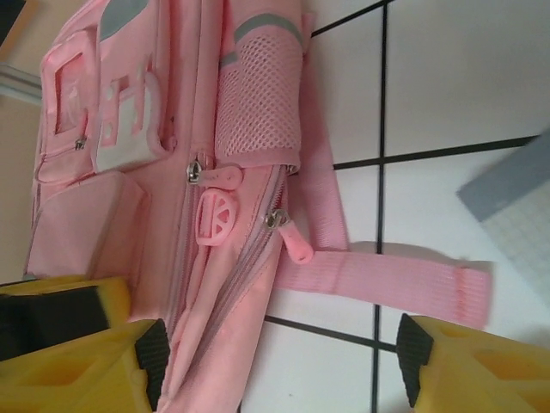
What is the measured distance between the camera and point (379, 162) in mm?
193

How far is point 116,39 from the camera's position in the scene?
292mm

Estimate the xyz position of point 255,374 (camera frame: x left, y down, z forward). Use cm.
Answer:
(1.3, 11.2, 23.1)

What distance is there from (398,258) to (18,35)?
0.599 m

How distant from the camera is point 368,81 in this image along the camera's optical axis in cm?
20.5

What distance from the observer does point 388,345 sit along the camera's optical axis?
0.174 metres

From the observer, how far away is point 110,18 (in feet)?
0.985

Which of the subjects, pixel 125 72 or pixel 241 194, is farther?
pixel 125 72

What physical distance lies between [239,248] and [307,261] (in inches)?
1.68

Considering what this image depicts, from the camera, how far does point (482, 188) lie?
14.7 centimetres

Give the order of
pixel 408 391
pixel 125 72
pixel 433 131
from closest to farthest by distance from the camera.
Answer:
pixel 408 391
pixel 433 131
pixel 125 72

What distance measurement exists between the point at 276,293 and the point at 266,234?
58 millimetres

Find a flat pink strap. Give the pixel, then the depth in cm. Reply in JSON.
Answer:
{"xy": [387, 285], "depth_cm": 17.9}

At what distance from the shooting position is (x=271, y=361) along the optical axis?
0.223 m

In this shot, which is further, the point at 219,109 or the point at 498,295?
the point at 219,109

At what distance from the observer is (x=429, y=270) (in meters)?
0.166

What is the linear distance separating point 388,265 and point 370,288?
1.6cm

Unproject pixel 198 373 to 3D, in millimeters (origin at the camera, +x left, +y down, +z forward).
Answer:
(47, 101, 209)
